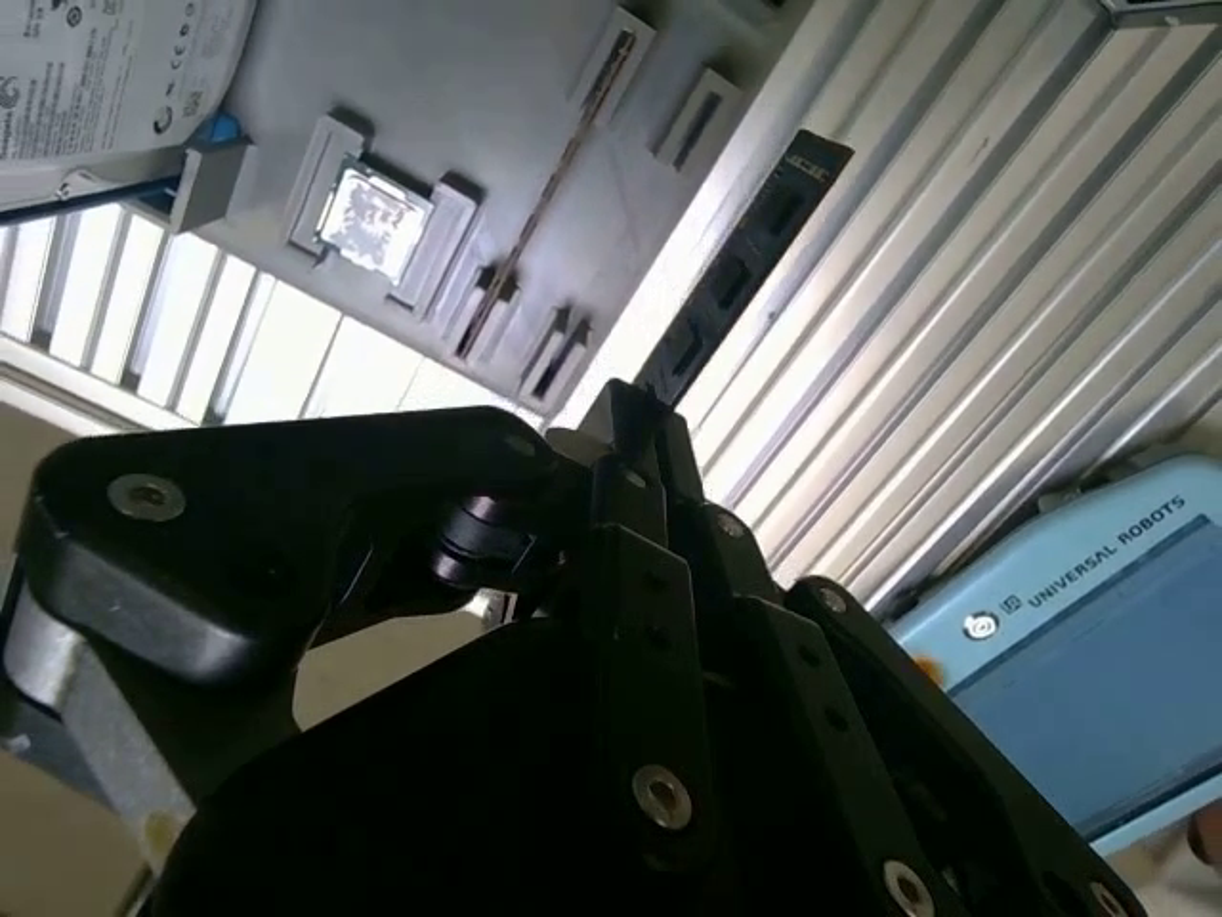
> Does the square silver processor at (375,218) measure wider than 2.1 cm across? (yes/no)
yes
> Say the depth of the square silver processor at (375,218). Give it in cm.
29.3 cm
